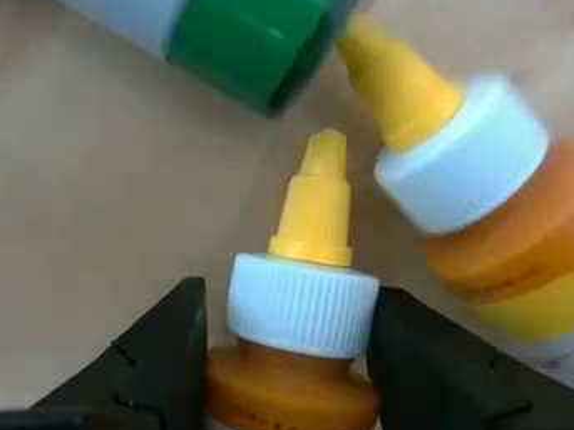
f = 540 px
1. Let me check the distance from the surface at (189,188) to the surface at (104,176). Answer in m. Roughly is fine. Reply in plain English.
The segment joining the surface at (189,188) and the surface at (104,176) has a length of 0.02 m.
2. The surface at (168,317) from the surface at (459,256), distance (m)? Roughly is fine. Reply in plain English.
The distance of the surface at (168,317) from the surface at (459,256) is about 0.05 m.
3. Which one is closer up, the surface at (466,373) or the surface at (12,295)? Reply in plain English.
In the depth comparison of the surface at (466,373) and the surface at (12,295), the closer one is the surface at (466,373).
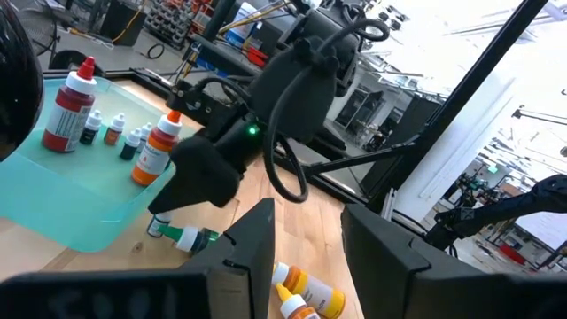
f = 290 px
4. Let me check the distance from the surface at (373,247) to the surface at (221,177). Answer in m. Roughly is fine. Reply in plain English.
The segment joining the surface at (373,247) and the surface at (221,177) has a length of 0.18 m.
5. The surface at (397,247) from the surface at (283,162), distance (m)? Roughly is fine. Reply in plain English.
The distance of the surface at (397,247) from the surface at (283,162) is about 0.71 m.
6. Which one is closer up, the surface at (268,268) or the surface at (91,132)? Reply in plain English.
In the depth comparison of the surface at (268,268) and the surface at (91,132), the closer one is the surface at (268,268).
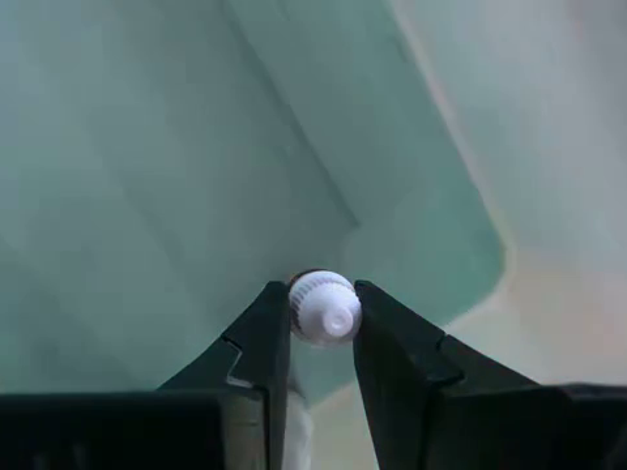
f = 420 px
7. Let me check the distance from the surface at (463,122) to the surface at (314,62). Answer in m. Roughly is fine. Reply in plain English.
The segment joining the surface at (463,122) and the surface at (314,62) has a length of 0.05 m.
8. The surface at (448,115) from the surface at (99,21), distance (m)? Roughly is fine. Reply in plain English.
The distance of the surface at (448,115) from the surface at (99,21) is about 0.11 m.
